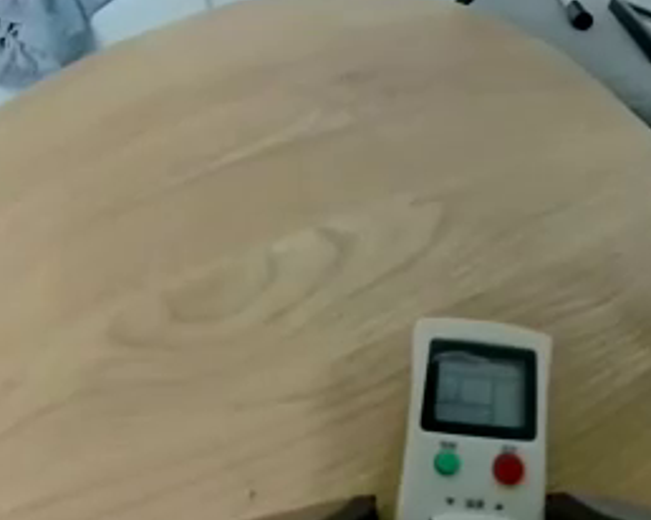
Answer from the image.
What's farther from the viewpoint: pixel <304, 420> or pixel <152, 296>? pixel <152, 296>
What depth does the camera see pixel <205, 342> at? 14.1 cm
Report the depth value at pixel <119, 415>. 13.2 cm
Could you estimate how far pixel <389, 301> is from the camera? 13.5 cm
what is distance of pixel <457, 475> to the camera 8.4 cm
Please report the distance between the lens and pixel <480, 162>. 16.7 cm
